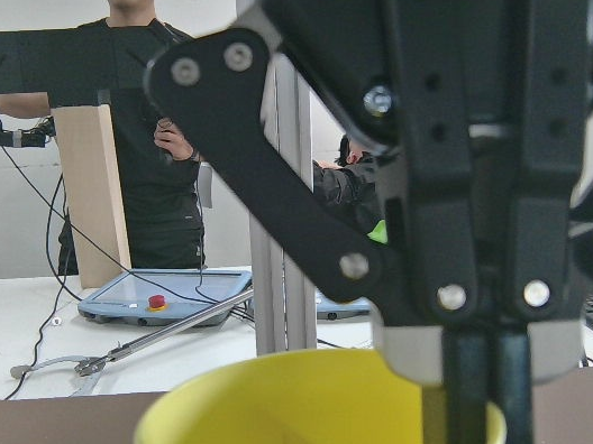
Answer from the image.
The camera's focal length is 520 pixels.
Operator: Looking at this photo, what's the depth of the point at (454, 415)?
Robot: ~11.2 cm
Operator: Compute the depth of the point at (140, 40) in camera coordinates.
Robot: ~103.7 cm
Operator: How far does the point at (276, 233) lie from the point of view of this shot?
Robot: ~11.7 cm
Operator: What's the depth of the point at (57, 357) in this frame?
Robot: ~85.3 cm
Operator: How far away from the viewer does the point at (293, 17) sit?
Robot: ~11.2 cm
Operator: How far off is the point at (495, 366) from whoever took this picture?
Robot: ~11.9 cm
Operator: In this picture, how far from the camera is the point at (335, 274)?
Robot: ~11.8 cm
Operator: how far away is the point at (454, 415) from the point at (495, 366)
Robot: ~1.6 cm
